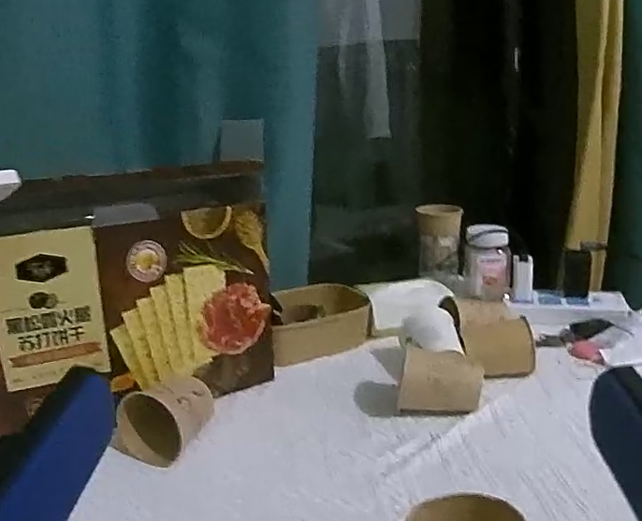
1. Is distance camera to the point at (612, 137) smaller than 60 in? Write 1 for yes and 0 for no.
1
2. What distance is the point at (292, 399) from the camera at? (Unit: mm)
The depth is 641 mm.
